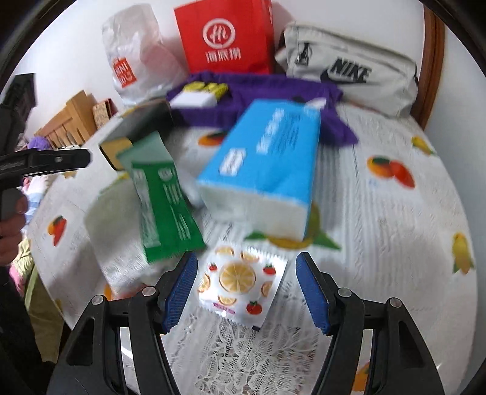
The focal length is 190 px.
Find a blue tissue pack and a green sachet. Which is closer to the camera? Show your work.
Blue tissue pack: pixel (258, 179), depth ≈ 13.2 cm
Green sachet: pixel (171, 232), depth ≈ 15.4 cm
Comparison: 13.2 < 15.4
Closer: blue tissue pack
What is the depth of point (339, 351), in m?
0.04
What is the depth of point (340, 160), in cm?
21.6
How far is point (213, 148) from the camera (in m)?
0.26
